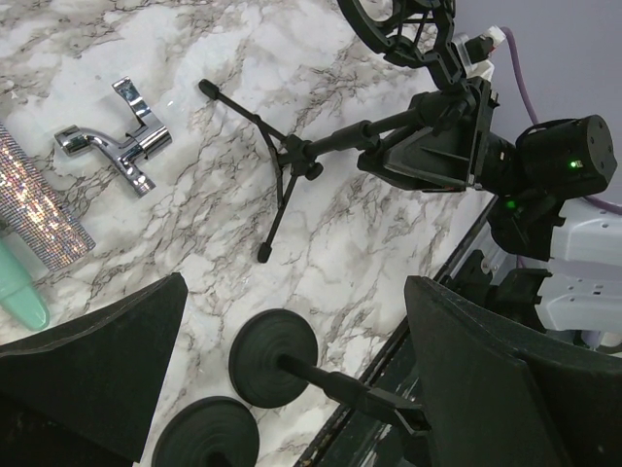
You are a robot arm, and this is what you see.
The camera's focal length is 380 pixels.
From the look of it, the point at (565, 30) is 0.57m from the camera.
Relative to the camera, the point at (333, 90) sits at a depth of 0.50m.
In camera coordinates, the point at (216, 21) has a depth of 0.41m.
From where the picture was taken, the point at (182, 32) is about 0.38m away.
